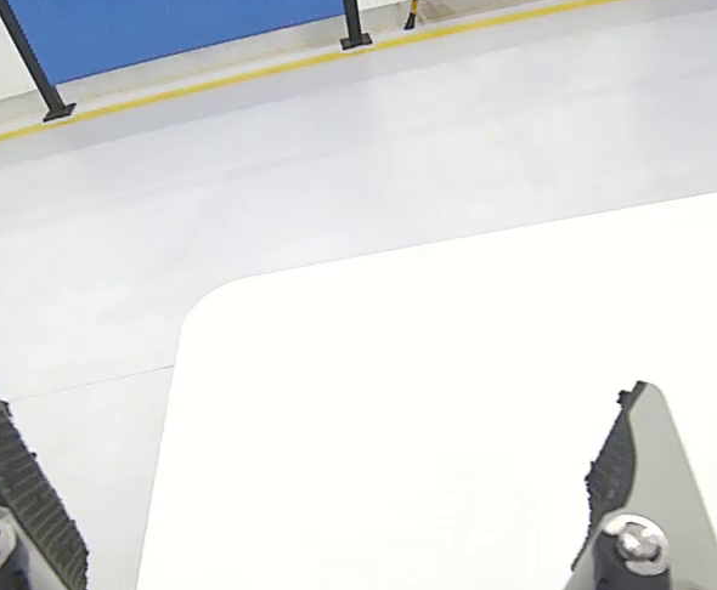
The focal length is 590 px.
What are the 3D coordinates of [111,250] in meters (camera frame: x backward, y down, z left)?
(-1.802, -0.139, 0.768)

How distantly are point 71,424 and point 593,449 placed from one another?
127.2 cm

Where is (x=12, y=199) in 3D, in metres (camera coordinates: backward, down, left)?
(-2.174, -0.363, 1.303)

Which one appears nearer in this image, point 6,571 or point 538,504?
point 6,571

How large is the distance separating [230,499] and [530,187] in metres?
1.590

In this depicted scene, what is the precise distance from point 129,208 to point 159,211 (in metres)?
0.129

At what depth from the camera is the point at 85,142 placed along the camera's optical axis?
2450mm

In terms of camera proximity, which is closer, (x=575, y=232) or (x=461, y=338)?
(x=461, y=338)

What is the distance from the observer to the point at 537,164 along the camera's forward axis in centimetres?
181.4

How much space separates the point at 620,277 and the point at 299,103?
2.180 meters

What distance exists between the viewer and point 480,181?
1791 mm

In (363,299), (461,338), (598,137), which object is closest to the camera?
(461,338)

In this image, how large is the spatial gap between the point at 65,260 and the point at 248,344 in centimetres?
164.0

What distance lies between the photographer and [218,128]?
92.41 inches

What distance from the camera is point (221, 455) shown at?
33.0 cm

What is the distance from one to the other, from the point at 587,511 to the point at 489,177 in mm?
1618

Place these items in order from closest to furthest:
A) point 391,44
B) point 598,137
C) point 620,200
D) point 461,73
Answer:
point 620,200, point 598,137, point 461,73, point 391,44

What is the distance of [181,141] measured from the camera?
7.594 ft

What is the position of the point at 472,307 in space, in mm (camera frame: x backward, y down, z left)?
(-393, 9, -76)

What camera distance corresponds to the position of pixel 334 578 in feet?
0.870

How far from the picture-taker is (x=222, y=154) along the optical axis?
217.2cm

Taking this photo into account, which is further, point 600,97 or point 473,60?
point 473,60

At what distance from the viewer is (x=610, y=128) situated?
6.280ft
